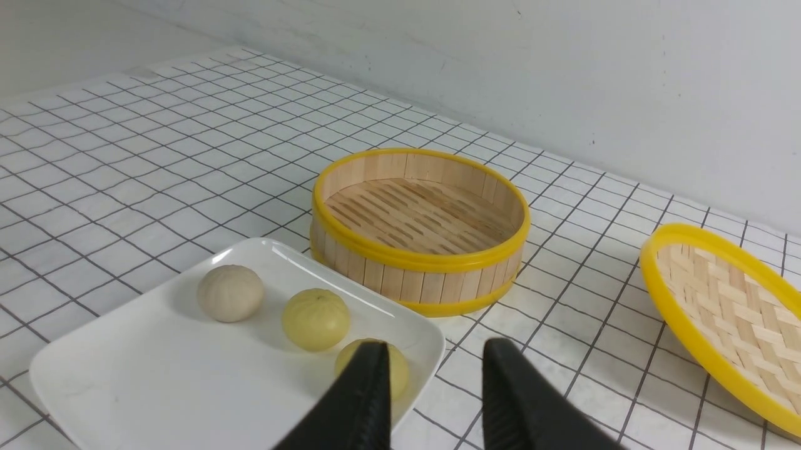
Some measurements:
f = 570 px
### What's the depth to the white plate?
It's roughly 0.430m from the lens.

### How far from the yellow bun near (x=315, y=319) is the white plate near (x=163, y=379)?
Roughly 0.120m in a straight line.

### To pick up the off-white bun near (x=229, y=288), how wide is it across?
Close to 0.054m.

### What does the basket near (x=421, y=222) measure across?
Probably around 0.206m.

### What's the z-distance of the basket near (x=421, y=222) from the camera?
0.597m.

